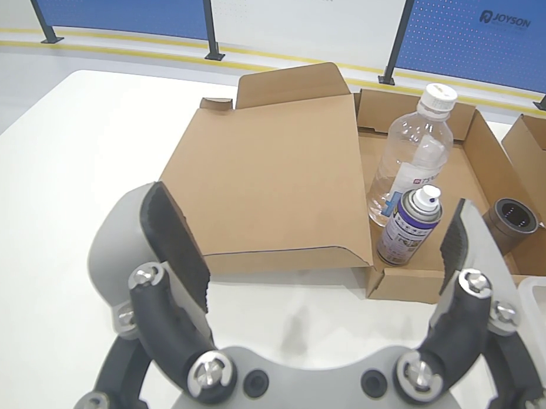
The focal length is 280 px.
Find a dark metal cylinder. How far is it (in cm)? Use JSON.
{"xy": [509, 221], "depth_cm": 32.3}
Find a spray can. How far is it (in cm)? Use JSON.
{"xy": [418, 212], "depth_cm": 26.5}
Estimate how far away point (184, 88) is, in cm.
53.1
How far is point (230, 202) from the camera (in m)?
0.338
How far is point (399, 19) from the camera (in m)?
2.045
